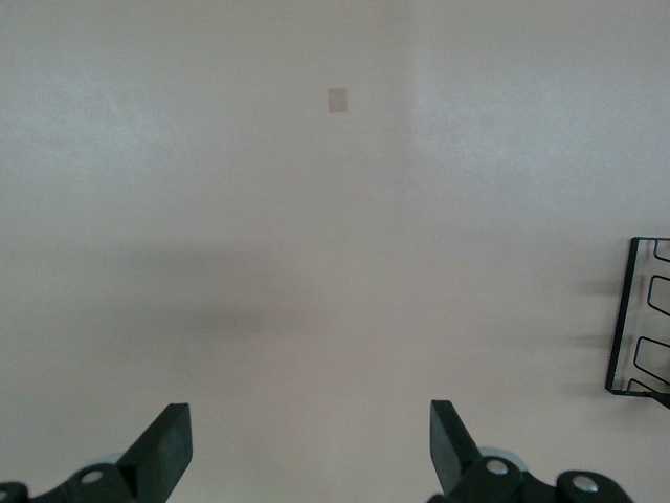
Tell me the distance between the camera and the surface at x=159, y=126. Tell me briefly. Close to 533mm.
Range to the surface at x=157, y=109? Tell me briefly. Roughly 530mm from the viewpoint.
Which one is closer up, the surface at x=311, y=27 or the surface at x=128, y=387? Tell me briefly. Pretty sure it's the surface at x=311, y=27.
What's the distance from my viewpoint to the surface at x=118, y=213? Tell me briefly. 555mm.
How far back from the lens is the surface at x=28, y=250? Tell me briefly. About 567mm from the camera.
